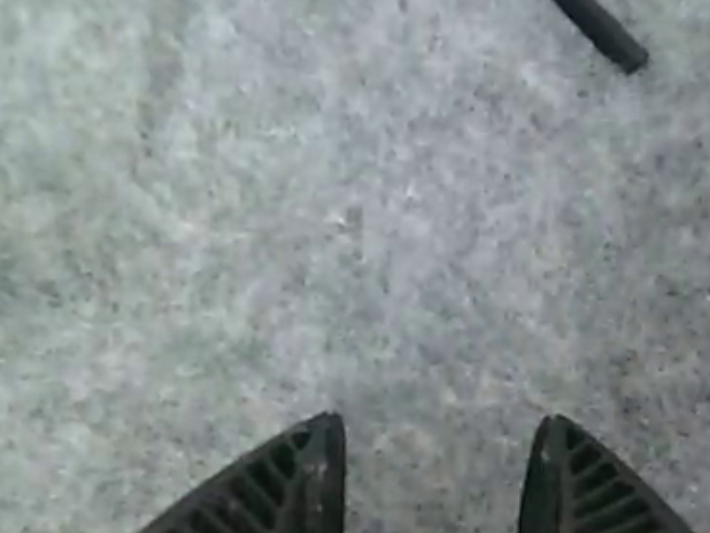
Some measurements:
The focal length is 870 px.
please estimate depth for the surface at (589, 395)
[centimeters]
Roughly 14.0 centimeters.

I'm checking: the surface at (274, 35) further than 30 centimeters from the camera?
Nope.

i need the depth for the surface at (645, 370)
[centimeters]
Roughly 14.2 centimeters from the viewpoint.

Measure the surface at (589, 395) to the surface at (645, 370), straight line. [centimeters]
About 1.1 centimeters, straight-line.

